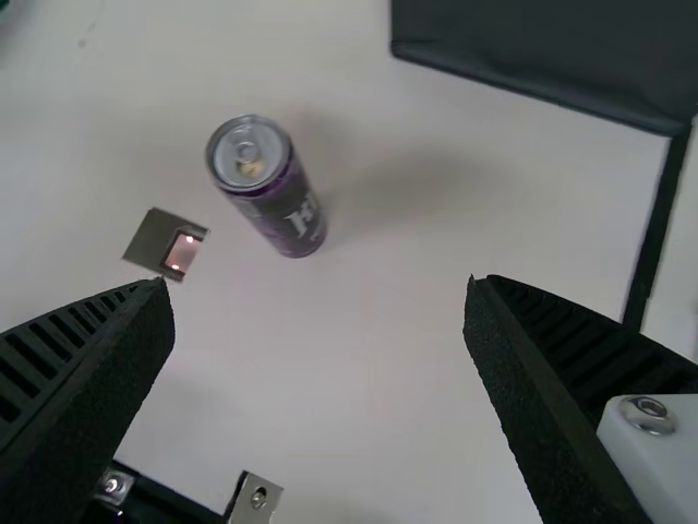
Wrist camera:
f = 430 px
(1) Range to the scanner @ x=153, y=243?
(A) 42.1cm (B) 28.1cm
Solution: A
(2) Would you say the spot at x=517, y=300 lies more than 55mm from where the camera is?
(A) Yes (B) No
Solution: A
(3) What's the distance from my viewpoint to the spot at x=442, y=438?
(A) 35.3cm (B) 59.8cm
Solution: A
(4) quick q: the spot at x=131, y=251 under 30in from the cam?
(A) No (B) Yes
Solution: B
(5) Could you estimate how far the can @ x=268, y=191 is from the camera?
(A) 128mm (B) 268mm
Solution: B
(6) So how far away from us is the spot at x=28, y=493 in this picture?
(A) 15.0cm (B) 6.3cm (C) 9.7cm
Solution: B
